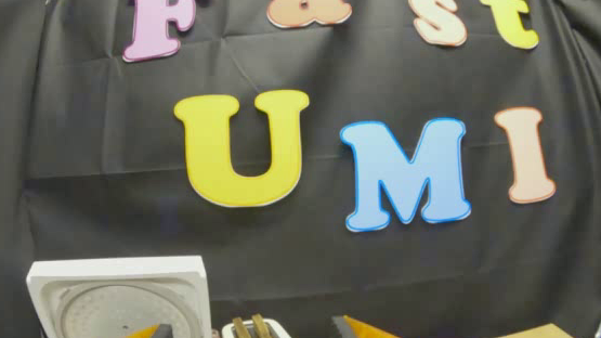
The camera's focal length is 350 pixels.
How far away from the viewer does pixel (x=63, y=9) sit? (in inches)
About 36.7in
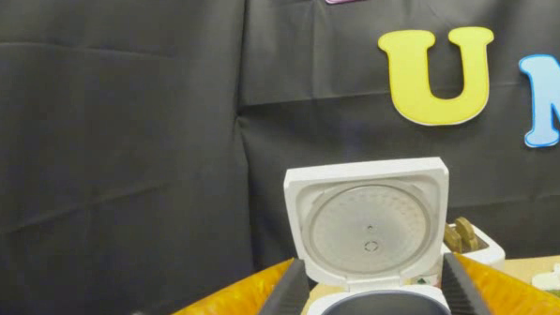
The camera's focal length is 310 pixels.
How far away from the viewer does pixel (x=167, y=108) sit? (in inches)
About 33.6in
